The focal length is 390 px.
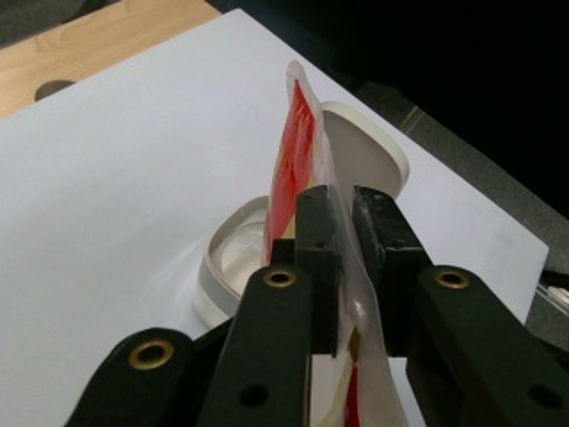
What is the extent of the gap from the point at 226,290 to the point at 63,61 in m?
0.353

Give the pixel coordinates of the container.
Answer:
(232, 262)

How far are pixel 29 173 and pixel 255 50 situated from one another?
284 mm

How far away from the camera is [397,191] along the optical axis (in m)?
0.219

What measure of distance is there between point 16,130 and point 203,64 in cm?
19.8

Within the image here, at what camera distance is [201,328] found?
0.307 m

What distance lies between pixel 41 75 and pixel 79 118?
0.285 ft

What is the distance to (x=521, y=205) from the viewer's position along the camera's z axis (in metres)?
1.442

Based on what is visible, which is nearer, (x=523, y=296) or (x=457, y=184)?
(x=523, y=296)

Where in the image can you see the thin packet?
(296,152)

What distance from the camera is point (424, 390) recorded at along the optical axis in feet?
0.237

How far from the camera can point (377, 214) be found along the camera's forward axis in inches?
3.69

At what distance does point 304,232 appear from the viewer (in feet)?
0.286

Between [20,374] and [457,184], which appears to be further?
[457,184]

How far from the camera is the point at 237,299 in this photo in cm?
22.3

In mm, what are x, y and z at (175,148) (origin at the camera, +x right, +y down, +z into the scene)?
(-106, -63, 382)

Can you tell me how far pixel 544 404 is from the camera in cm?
4.9

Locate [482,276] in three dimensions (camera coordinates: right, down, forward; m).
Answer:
(0.214, 0.068, 0.405)

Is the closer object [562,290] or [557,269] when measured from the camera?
[562,290]
